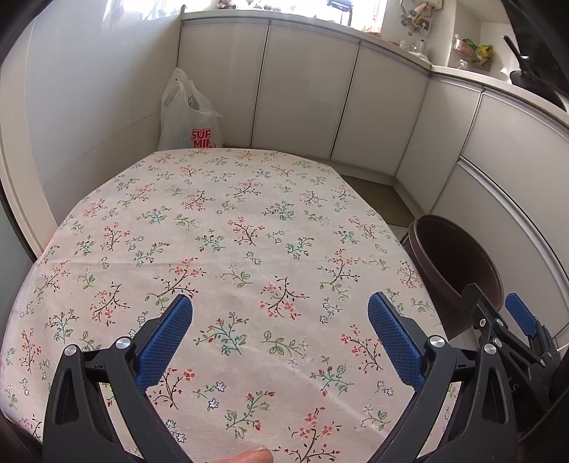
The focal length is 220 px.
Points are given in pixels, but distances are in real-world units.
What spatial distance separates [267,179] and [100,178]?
51.5cm

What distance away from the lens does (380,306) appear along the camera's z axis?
9.6 cm

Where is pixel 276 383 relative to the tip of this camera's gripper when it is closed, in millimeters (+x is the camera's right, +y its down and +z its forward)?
(-3, 97, 35)

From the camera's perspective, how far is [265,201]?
368mm

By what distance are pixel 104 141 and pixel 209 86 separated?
55.9 cm

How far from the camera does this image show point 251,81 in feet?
2.59

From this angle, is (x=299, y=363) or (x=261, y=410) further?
(x=299, y=363)

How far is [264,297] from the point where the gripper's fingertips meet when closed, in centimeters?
11.0

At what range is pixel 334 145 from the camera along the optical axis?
100.7 centimetres

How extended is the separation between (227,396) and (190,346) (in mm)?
60

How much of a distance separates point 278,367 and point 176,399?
3.94 inches

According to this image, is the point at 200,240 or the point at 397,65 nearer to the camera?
the point at 200,240

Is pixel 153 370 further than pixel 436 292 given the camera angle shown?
No

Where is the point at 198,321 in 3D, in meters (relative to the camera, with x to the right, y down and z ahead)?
(-0.082, 0.085, 0.199)

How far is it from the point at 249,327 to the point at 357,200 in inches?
13.53

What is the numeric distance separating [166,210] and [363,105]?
3.211 feet

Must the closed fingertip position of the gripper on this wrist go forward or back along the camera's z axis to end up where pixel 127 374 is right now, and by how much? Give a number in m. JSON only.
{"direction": "back", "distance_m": 0.085}

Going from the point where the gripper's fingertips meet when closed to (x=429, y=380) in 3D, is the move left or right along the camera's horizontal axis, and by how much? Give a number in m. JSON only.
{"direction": "right", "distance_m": 0.046}

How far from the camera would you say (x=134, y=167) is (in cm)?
40.2

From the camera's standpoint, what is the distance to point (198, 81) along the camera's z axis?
75.9 cm

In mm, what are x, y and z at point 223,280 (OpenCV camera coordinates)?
(-64, 51, 241)

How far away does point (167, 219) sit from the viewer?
30.0cm

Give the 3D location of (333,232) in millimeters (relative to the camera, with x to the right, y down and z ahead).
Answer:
(83, -6, 337)

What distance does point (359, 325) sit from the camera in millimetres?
223

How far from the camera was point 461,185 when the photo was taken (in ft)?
2.00

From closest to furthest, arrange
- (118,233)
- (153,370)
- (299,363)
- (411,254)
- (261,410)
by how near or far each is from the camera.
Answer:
(153,370) < (261,410) < (299,363) < (118,233) < (411,254)

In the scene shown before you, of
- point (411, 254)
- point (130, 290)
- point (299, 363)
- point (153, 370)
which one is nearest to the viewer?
point (153, 370)
